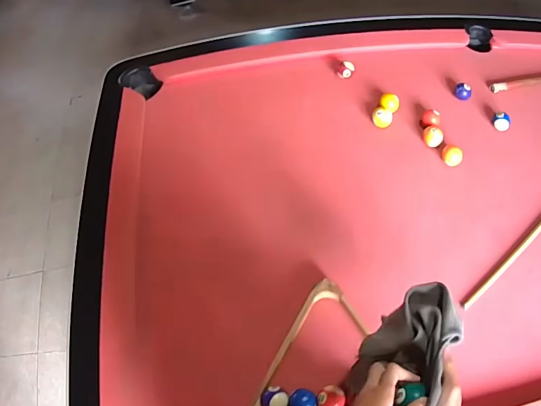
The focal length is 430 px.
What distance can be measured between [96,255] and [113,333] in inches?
6.74

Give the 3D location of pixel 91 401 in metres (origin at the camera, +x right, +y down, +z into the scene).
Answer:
(-0.324, 0.348, 0.663)

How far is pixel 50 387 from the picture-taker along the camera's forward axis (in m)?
1.426

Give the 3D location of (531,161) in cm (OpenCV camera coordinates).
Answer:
(60.0, -11.4, 86.3)

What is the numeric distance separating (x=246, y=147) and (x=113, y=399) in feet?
1.941

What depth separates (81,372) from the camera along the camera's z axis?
0.687 metres

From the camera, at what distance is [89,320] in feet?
2.450

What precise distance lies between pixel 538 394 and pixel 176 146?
0.908 meters

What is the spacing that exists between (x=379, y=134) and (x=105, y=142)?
2.109ft

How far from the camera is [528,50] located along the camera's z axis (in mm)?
1019

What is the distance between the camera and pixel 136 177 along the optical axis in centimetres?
92.8

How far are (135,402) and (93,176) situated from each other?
20.60 inches

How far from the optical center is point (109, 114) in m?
1.043

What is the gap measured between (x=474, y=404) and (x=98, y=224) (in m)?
0.815

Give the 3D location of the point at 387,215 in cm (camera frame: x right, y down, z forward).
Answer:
(23.3, 2.2, 84.0)

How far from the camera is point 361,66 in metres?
1.066

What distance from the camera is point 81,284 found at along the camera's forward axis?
2.582 feet

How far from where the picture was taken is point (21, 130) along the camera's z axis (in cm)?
226.9
